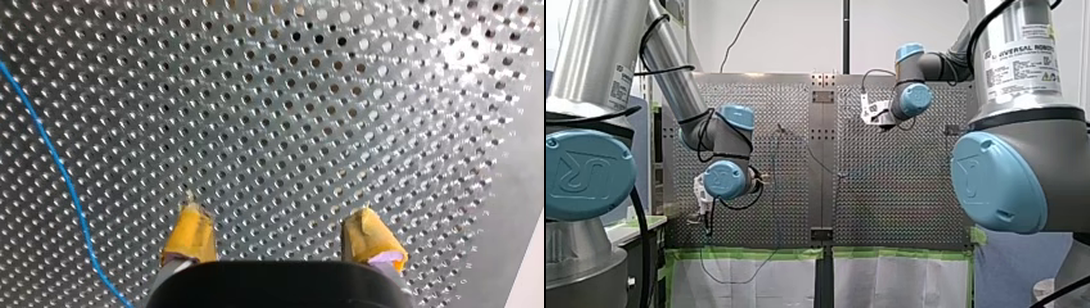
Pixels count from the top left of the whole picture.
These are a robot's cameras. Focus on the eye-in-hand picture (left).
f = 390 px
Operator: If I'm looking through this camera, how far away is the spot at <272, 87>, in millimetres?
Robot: 359 millimetres
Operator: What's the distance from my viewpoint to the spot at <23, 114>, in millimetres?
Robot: 398 millimetres
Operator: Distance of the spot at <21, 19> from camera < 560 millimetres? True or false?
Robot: true
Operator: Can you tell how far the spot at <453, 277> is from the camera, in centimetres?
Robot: 40.4 centimetres
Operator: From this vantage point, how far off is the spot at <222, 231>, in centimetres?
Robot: 41.8 centimetres
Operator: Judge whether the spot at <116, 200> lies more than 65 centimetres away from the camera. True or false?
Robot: false
